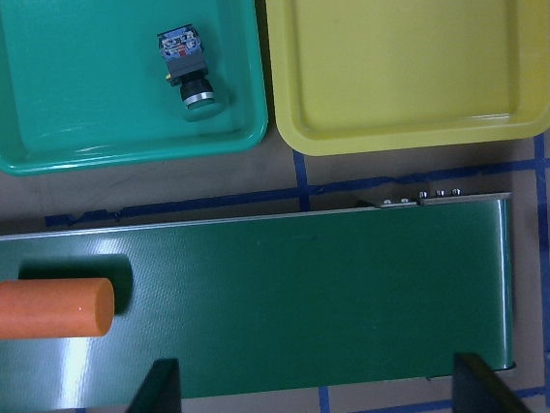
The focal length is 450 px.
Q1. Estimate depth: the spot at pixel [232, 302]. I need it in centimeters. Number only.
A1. 37.9

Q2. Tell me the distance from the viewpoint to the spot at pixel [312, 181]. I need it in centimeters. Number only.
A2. 43.7

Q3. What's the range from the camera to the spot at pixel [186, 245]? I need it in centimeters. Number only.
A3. 37.2

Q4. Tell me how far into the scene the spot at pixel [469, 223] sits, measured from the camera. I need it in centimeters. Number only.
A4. 37.5

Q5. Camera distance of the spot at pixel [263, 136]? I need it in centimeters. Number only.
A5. 40.7

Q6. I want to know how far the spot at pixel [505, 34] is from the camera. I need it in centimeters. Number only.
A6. 42.2

